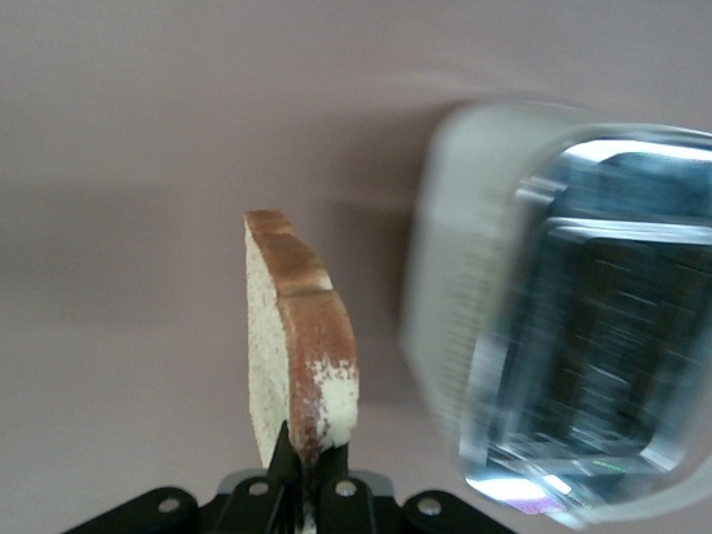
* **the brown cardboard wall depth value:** Not in this picture
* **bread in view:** Yes
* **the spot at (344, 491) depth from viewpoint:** 12 cm
